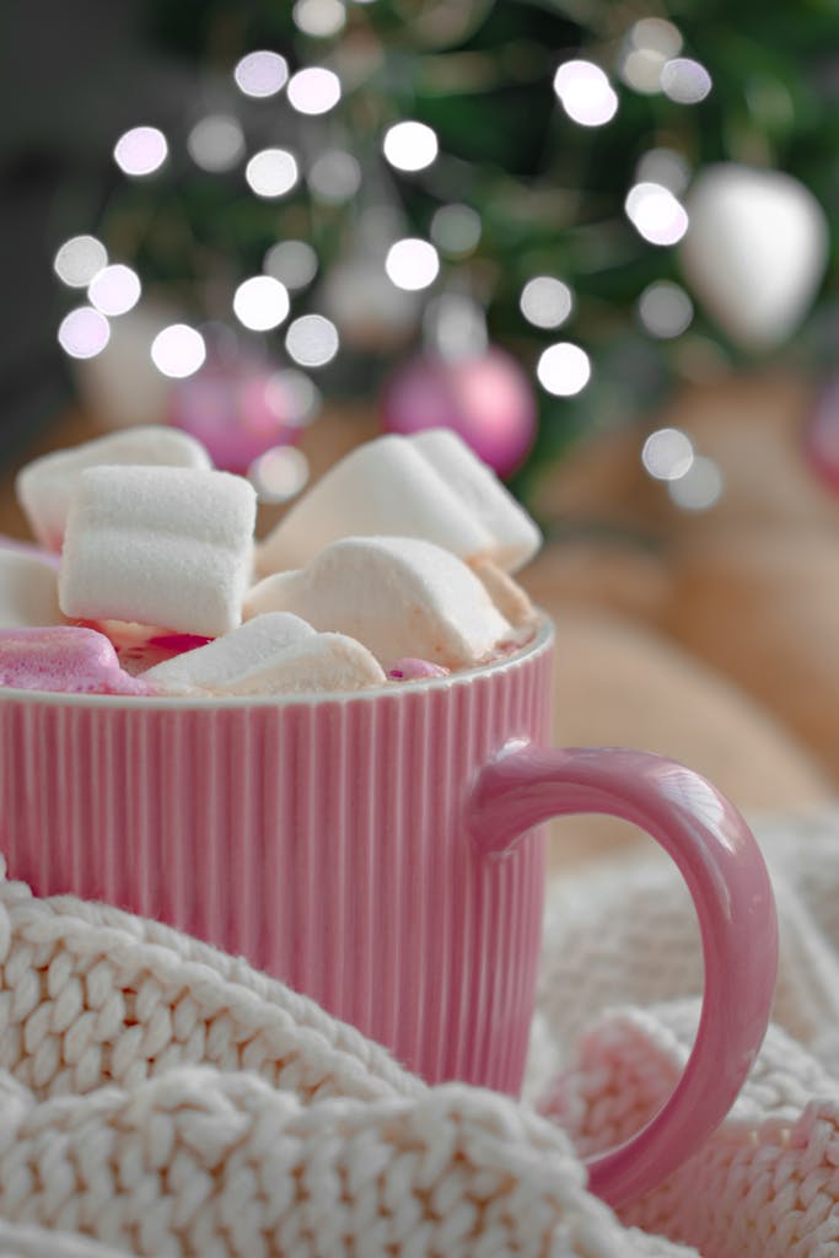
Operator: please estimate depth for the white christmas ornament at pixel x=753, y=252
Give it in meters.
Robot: 0.774
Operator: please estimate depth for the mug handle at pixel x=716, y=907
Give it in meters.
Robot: 0.320
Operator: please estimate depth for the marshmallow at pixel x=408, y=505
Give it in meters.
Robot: 0.365
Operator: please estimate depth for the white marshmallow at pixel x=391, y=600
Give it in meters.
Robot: 0.338
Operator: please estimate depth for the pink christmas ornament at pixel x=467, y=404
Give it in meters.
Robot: 0.771
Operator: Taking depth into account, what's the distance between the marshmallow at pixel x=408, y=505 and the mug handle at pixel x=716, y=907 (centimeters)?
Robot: 8.5
